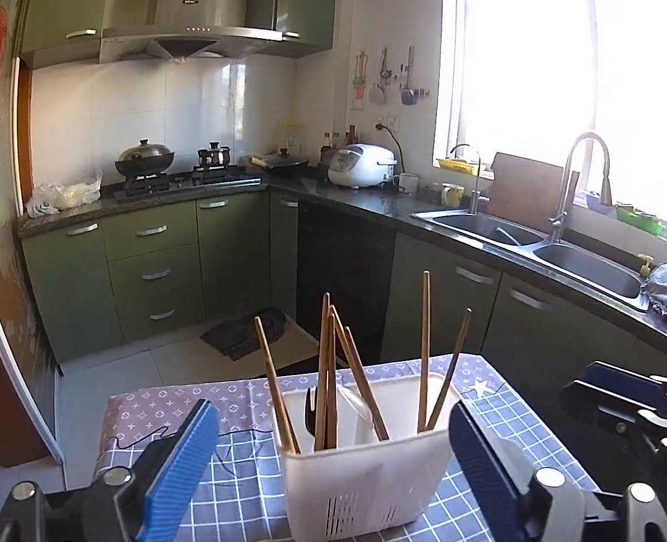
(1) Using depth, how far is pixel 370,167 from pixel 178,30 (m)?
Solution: 1.177 metres
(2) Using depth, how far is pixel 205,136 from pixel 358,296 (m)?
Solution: 1.407 metres
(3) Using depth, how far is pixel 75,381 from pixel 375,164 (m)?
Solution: 1.821 metres
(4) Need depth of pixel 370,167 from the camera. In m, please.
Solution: 1.636 metres
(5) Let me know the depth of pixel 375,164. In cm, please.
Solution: 164.9 centimetres
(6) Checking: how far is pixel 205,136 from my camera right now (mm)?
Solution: 1979 millimetres
